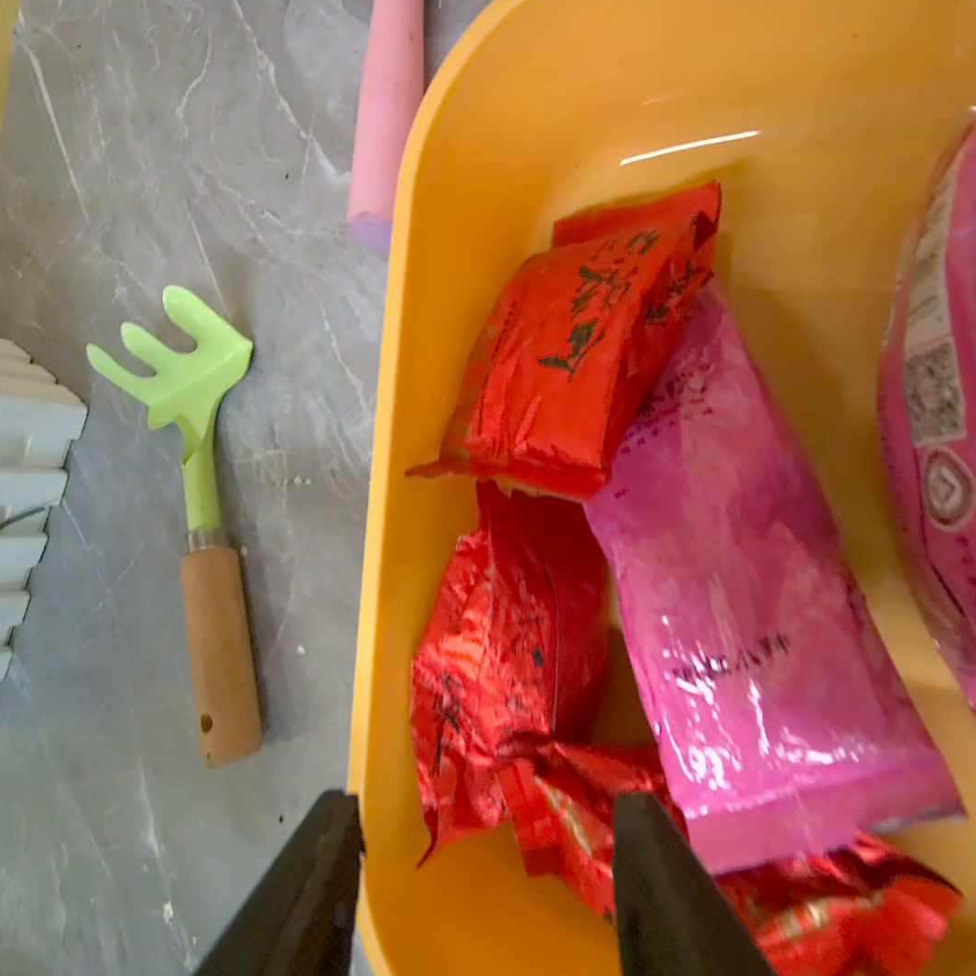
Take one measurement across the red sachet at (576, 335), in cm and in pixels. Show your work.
Actual size: about 4.6 cm
Endpoints: (500, 296), (656, 377)
Apparent size = sqrt((656 - 500)^2 + (377 - 296)^2) = 176 px
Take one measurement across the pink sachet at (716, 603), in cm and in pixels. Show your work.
Actual size: about 5.0 cm
Endpoints: (627, 644), (839, 548)
Apparent size = sqrt((839 - 627)^2 + (644 - 548)^2) = 233 px
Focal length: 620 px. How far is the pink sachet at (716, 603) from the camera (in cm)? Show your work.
Distance from the camera = focal length * actual size / apparent size = 620 * 5.0 / 233 = 13.3 cm
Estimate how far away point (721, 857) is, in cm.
13.1
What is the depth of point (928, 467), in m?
0.12
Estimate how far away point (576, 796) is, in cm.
15.1
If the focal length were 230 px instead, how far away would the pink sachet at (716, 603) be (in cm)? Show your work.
Distance from the camera = focal length * actual size / apparent size = 230 * 5.0 / 233 = 4.9 cm
